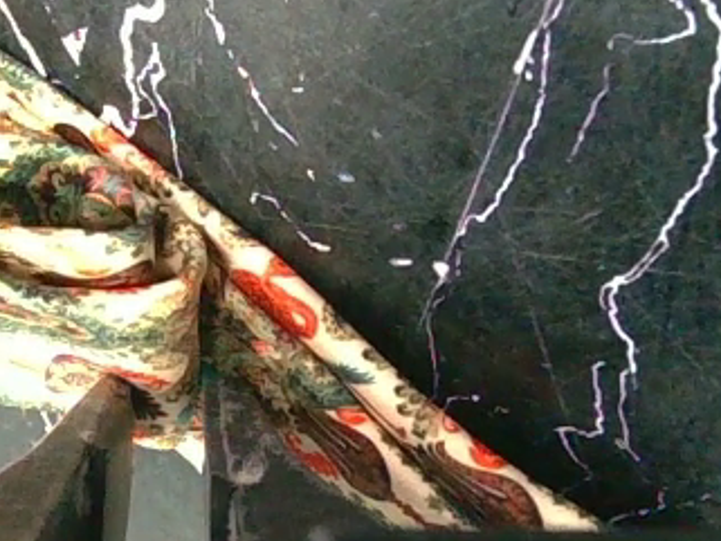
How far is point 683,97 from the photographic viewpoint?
9.5cm

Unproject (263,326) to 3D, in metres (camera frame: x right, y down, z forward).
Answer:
(-0.014, 0.008, 0.134)

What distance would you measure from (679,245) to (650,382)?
18 millimetres

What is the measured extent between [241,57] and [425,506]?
6.1 centimetres

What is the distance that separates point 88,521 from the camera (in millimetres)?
102

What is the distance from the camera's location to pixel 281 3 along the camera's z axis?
0.113 m

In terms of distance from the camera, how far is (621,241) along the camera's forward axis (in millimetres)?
105

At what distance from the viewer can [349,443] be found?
13.0cm

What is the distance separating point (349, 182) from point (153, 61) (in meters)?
0.032

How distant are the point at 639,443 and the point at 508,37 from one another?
4.9 cm

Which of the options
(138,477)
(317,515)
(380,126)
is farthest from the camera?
(138,477)

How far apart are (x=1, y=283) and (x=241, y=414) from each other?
0.117 feet

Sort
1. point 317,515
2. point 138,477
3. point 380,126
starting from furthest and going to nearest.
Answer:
point 138,477
point 380,126
point 317,515

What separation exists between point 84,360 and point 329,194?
0.040 metres

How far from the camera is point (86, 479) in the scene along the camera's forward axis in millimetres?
102

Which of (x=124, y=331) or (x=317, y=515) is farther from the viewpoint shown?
(x=124, y=331)

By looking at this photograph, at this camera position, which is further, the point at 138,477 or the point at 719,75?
the point at 138,477

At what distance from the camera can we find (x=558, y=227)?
4.27 inches

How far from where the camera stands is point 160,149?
5.36 inches

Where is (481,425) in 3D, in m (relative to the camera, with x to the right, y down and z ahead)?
(0.015, 0.020, 0.129)

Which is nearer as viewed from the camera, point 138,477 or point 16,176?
point 16,176

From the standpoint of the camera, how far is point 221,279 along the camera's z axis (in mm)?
136

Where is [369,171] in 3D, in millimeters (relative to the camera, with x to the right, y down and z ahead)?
(1, -12, 118)
